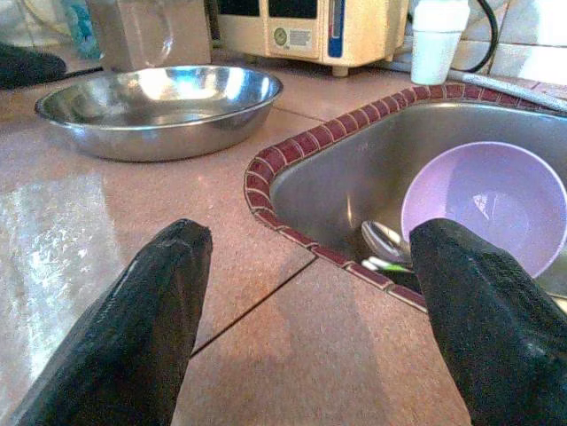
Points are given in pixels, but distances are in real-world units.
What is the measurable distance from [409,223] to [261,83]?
0.213 meters

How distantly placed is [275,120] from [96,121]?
0.494 feet

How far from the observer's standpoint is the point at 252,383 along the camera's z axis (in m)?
0.109

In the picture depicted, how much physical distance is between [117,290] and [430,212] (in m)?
0.367

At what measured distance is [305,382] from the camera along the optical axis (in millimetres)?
109

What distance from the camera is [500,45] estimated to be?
1.397ft

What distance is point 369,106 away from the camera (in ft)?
1.134

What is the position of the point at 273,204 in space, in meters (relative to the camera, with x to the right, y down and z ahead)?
(-0.007, -0.002, 0.225)

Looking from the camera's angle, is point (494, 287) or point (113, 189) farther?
point (113, 189)

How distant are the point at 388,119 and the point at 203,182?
22.0 centimetres

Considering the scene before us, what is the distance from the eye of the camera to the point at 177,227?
8.9 centimetres

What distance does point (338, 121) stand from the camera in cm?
31.4

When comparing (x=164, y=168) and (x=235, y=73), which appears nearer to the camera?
(x=164, y=168)

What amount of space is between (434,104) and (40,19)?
76.6cm

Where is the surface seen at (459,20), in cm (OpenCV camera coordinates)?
(17.9, -19.1, 36.0)

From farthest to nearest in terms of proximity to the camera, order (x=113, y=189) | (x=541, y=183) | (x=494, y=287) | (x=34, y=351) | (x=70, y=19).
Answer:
(x=70, y=19) > (x=541, y=183) > (x=113, y=189) > (x=34, y=351) > (x=494, y=287)

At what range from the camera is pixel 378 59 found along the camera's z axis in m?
0.419

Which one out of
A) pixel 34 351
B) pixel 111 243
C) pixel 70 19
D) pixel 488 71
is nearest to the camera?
pixel 34 351

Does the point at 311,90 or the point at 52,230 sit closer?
the point at 52,230

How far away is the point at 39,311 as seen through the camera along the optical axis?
13.4 cm

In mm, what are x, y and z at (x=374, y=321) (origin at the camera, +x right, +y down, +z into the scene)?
(33, 41, 128)

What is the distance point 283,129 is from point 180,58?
215mm

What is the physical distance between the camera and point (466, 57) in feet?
1.436
